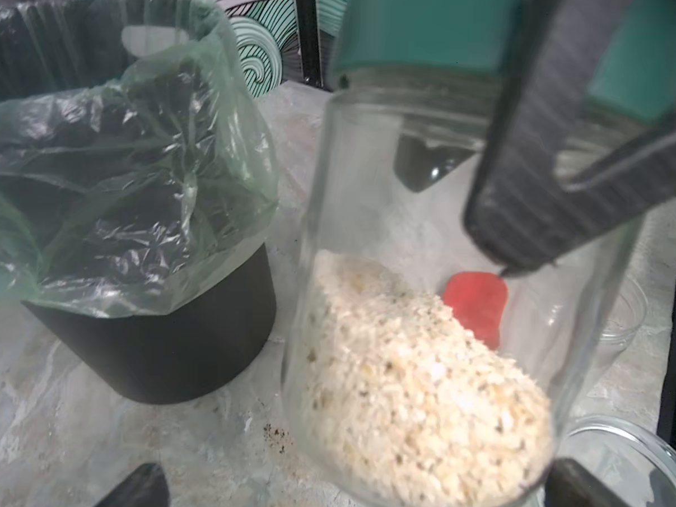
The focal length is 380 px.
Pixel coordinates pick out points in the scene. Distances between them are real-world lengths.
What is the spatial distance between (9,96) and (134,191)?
172 millimetres

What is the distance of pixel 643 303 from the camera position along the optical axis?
0.377 metres

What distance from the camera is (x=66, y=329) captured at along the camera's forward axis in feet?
0.810

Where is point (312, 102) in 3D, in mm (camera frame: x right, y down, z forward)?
(-47, -265, 717)

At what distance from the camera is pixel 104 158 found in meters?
0.172

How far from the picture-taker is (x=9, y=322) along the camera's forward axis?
412mm

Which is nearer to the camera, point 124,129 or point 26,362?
point 124,129

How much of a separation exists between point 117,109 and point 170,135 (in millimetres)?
23

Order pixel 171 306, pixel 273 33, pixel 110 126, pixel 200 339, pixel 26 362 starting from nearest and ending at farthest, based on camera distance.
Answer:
pixel 110 126
pixel 171 306
pixel 200 339
pixel 26 362
pixel 273 33

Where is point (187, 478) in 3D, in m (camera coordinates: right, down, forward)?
(-0.117, 0.166, 0.299)

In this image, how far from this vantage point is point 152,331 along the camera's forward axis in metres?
0.261

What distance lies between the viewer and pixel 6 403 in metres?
0.352

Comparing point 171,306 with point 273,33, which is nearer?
point 171,306

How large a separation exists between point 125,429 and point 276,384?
130 millimetres

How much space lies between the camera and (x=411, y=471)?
84 millimetres

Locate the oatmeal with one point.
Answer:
(416, 381)

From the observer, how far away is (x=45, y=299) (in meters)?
0.196

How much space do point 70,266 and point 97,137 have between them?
64 mm
